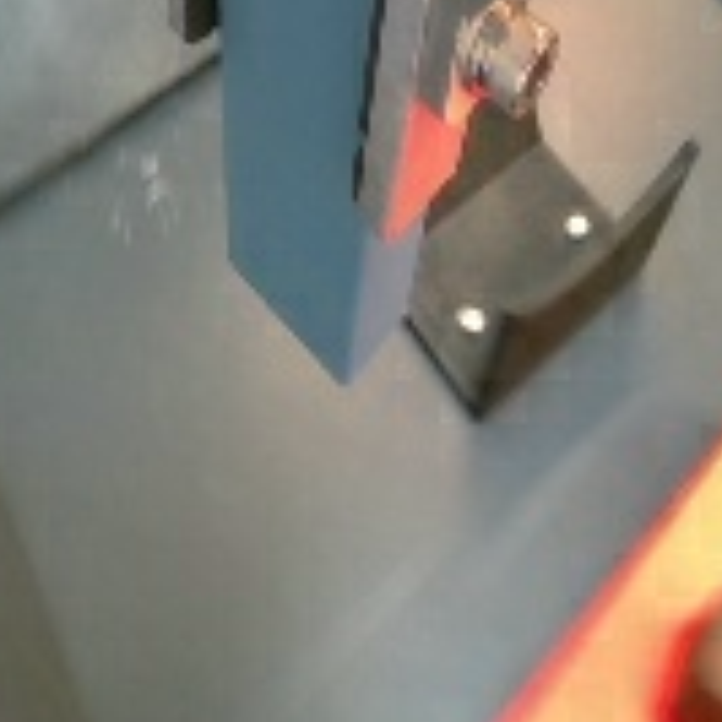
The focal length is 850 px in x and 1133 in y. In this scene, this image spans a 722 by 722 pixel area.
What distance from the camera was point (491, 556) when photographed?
0.405m

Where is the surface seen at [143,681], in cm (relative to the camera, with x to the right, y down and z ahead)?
(-9.4, 10.4, 36.8)

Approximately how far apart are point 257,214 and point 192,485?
0.790 ft

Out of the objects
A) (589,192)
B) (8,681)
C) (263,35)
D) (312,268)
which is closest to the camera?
(263,35)

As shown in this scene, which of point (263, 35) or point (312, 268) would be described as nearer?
point (263, 35)

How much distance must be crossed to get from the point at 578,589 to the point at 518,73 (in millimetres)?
317

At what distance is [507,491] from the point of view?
0.418 m

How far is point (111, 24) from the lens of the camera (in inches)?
18.11

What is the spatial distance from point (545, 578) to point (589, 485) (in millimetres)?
43

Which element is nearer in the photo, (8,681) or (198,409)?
(8,681)

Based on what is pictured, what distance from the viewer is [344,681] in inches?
14.87

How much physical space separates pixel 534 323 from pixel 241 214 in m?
0.227

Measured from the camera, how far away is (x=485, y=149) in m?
0.471

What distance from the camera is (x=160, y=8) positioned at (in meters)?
0.473

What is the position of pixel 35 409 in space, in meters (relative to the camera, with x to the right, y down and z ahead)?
(-0.162, 0.019, 0.409)

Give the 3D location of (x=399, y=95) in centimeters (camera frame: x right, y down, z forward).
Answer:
(0.5, -2.8, 12.0)

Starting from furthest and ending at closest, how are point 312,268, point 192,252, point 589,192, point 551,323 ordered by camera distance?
point 589,192 > point 192,252 > point 551,323 > point 312,268

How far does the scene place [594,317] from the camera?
458 millimetres

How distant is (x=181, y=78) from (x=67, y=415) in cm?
17.0

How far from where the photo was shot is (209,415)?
1.371 ft

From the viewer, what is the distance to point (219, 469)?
0.408 m

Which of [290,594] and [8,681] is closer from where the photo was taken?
[8,681]

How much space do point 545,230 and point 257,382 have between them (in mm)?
167
